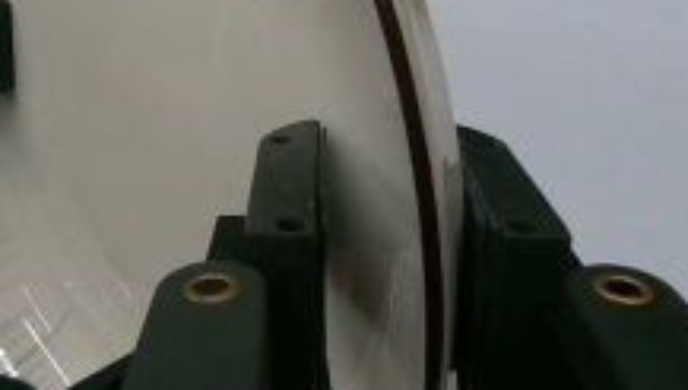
The point at <524, 109> appears at a camera distance of thirty-one centimetres.
Of the point at <328, 128> and the point at <26, 134>, the more remote from the camera is the point at <26, 134>.
From the viewpoint of this photo, the point at <245, 49> is twelve centimetres away.
In the real scene, the point at <296, 156> and the point at <245, 49> are separated by three centimetres, point to point.
Seen from the camera, the point at <645, 96> lies at a depth of thirty-one centimetres.
